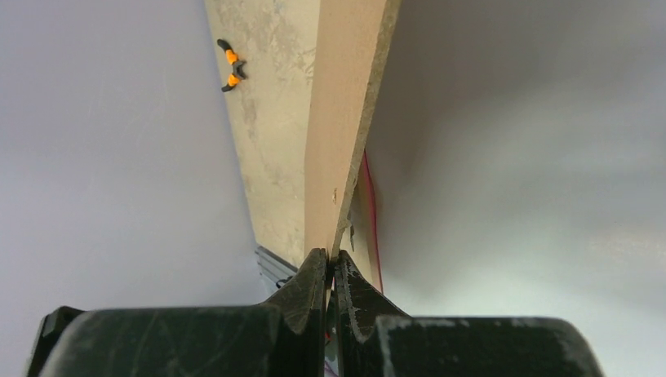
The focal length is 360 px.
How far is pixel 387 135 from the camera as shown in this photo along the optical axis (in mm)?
356

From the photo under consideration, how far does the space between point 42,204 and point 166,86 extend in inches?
12.62

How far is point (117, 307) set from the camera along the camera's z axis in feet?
2.39

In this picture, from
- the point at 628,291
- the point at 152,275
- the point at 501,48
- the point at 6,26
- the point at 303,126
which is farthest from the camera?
the point at 152,275

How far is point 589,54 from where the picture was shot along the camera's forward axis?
19.4 cm

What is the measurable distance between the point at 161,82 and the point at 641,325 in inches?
32.27

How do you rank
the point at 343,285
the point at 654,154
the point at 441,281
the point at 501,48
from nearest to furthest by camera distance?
the point at 343,285 → the point at 654,154 → the point at 501,48 → the point at 441,281

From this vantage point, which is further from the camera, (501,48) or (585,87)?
(501,48)

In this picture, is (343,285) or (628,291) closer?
(343,285)

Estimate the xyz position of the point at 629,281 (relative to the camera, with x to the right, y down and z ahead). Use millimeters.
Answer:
(174, 55, 202)

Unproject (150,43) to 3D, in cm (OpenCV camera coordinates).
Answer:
(-37.2, -29.5, 72.5)

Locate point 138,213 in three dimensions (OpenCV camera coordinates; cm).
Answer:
(-40.6, 5.2, 73.7)

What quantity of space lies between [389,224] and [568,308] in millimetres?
185

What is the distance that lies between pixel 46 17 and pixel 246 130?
1.302 ft

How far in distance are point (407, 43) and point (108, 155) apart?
0.65 metres

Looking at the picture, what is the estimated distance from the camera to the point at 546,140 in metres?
0.22

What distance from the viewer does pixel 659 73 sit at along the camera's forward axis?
172 mm

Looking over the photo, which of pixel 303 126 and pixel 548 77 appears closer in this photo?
pixel 548 77

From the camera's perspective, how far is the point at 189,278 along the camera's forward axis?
0.80 m

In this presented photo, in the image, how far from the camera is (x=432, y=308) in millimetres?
357

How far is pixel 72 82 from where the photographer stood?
2.175ft

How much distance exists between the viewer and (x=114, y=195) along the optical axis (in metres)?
0.71

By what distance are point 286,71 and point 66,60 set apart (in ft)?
1.50
